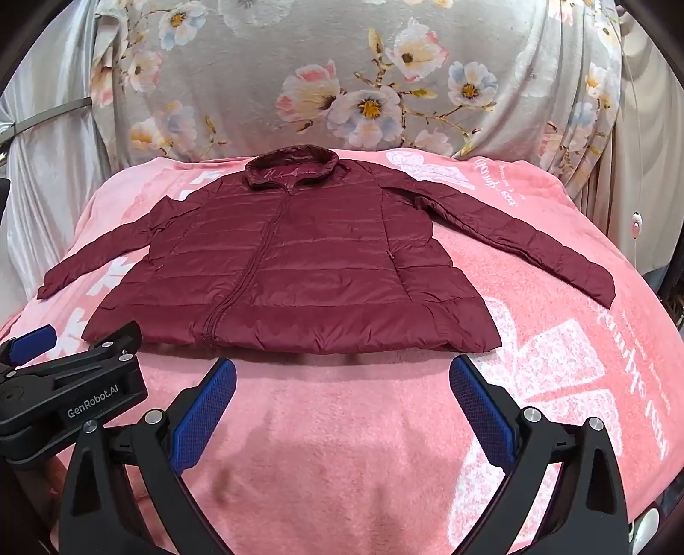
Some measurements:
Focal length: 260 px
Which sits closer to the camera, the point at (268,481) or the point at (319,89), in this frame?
The point at (268,481)

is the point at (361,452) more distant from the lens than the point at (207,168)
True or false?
False

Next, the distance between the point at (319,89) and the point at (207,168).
0.429 m

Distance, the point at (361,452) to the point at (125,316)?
0.304 m

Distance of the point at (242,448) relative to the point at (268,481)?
0.037 m

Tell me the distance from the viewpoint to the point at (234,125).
0.637 m

